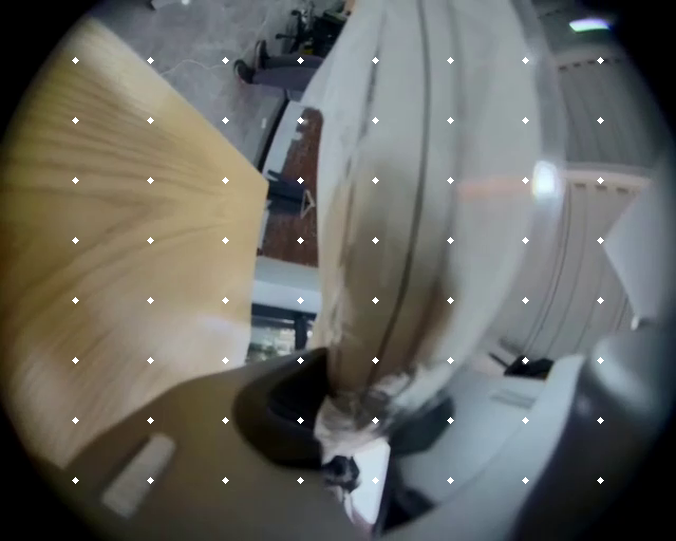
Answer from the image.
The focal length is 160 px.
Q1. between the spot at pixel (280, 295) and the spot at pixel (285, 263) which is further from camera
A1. spot at pixel (285, 263)

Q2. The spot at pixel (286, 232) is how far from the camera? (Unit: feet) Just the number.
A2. 8

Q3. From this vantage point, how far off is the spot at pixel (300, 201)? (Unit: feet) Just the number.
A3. 7

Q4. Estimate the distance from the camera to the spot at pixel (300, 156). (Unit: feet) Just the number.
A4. 7

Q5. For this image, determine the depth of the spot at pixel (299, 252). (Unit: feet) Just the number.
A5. 8

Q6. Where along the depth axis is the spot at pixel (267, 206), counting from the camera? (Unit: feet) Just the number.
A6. 7

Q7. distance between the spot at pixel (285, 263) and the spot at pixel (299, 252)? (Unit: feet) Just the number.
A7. 1

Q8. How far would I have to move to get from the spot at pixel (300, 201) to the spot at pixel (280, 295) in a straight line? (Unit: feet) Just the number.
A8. 5

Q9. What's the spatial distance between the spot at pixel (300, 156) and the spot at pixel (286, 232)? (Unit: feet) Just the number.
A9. 4

